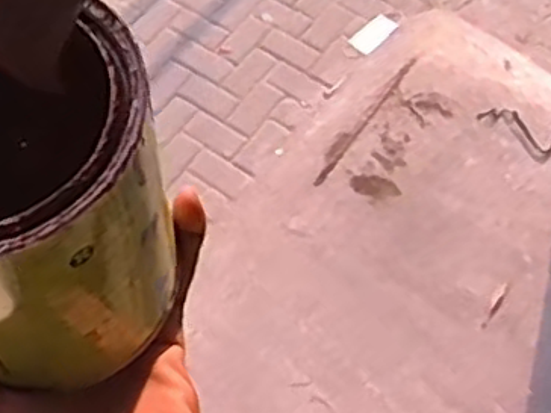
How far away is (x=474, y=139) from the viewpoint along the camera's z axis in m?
2.67

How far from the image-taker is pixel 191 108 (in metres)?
2.86

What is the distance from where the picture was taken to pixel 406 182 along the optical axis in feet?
8.57

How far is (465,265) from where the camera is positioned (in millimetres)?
2472

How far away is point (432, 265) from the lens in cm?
247.9

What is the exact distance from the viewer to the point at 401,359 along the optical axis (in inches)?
91.47

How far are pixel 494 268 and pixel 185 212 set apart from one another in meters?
2.20

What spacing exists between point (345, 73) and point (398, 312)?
871 mm

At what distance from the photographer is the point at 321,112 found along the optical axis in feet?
9.22

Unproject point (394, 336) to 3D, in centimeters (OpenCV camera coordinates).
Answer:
(31.7, 34.7, 235.9)

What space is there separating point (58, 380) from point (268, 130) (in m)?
2.48

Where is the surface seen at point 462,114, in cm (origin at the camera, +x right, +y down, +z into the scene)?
(58.1, -28.8, 271.3)

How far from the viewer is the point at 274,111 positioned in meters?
2.83

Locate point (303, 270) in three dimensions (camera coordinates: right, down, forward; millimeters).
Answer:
(79, 180, 2492)

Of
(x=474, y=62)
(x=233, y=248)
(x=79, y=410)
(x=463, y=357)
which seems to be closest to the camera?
(x=79, y=410)

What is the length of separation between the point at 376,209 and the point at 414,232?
0.13 metres

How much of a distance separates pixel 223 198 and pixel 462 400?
36.46 inches

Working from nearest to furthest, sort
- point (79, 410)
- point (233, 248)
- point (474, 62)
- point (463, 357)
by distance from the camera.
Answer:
point (79, 410)
point (463, 357)
point (233, 248)
point (474, 62)

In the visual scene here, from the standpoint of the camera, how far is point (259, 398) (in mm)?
2313

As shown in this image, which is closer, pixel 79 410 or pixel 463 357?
pixel 79 410

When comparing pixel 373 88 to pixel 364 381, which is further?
pixel 373 88

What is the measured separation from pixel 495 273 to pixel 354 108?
69.6cm

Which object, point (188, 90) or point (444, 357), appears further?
point (188, 90)
